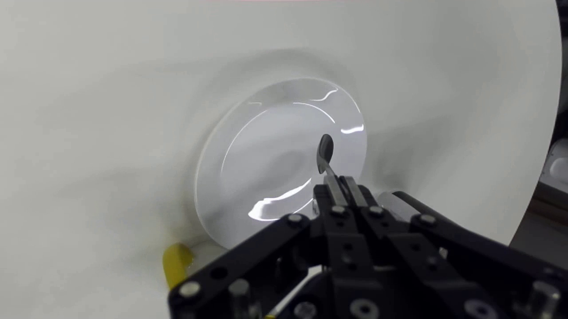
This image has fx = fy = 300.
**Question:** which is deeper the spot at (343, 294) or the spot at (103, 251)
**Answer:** spot at (103, 251)

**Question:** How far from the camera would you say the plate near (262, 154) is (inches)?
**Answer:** 11.3

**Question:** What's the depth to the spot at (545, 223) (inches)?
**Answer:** 86.2

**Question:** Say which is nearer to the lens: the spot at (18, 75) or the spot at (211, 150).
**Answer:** spot at (18, 75)

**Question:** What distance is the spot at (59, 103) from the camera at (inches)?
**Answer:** 7.8

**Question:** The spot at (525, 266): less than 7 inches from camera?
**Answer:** Yes.

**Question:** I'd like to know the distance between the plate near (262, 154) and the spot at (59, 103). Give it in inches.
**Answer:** 6.2

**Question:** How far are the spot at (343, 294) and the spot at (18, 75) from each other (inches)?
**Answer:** 8.6

